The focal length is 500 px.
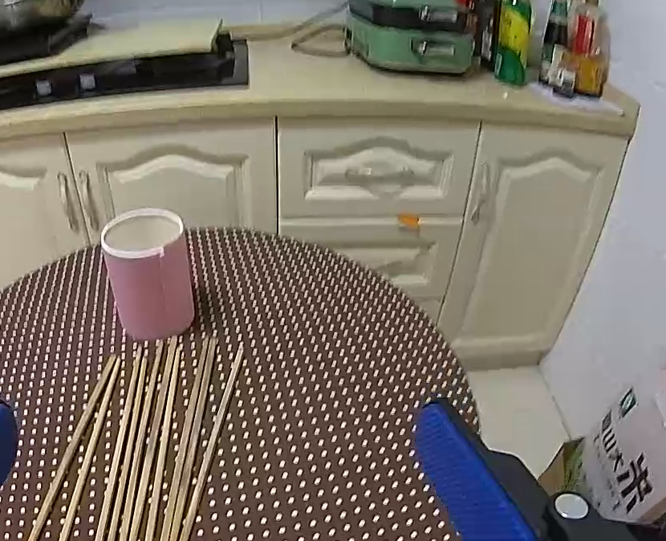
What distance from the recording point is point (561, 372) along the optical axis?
51.25 inches

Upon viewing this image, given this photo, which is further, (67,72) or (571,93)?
(571,93)

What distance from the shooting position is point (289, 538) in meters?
0.319

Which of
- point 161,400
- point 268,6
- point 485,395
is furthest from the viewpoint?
point 485,395

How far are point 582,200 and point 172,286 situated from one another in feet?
3.208

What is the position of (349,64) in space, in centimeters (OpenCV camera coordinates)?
(5.3, -45.3, 103.9)

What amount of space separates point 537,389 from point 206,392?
1.213 metres

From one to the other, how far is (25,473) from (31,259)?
777 mm

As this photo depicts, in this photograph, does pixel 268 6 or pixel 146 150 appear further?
pixel 268 6

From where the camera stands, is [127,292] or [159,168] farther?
[159,168]

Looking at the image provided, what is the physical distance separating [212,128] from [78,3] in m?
0.491

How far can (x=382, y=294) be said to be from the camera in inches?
21.55

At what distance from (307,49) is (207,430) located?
1.015 metres

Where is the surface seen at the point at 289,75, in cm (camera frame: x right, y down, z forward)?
(-7.5, -38.9, 93.9)

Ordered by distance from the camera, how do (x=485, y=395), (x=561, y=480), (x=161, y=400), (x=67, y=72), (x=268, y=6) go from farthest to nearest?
(x=485, y=395) → (x=268, y=6) → (x=561, y=480) → (x=67, y=72) → (x=161, y=400)

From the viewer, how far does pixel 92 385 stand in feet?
1.339

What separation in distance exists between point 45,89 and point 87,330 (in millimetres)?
642

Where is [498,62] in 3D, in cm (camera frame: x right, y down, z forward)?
(39.8, -45.9, 101.5)

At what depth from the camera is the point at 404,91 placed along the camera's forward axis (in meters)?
0.898

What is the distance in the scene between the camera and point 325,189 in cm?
95.2

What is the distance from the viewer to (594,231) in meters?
1.115

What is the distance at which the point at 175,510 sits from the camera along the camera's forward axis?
0.321 metres

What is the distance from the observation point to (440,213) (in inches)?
40.22
